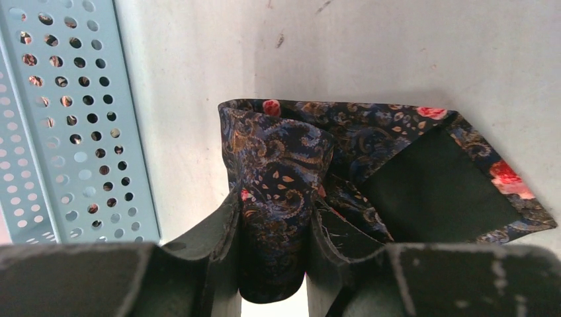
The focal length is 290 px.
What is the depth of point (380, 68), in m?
0.133
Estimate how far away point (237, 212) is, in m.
0.105
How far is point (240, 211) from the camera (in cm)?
10.7
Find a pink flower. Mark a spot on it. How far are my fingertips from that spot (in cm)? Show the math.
Where the fingertips would meet: pixel (277, 193), depth: about 14.9 cm
Pink flower: pixel (507, 181), depth: about 11.1 cm
Ahead = object depth - fingertip depth = 11.1 - 14.9 = -3.8 cm
Right of the fingertips: about 9.1 cm
Down from the fingertips: about -0.9 cm
Total distance = sqrt(ahead^2 + right^2 + down^2) = sqrt((-3.8)^2 + 9.1^2 + (-0.9)^2) = 9.9 cm
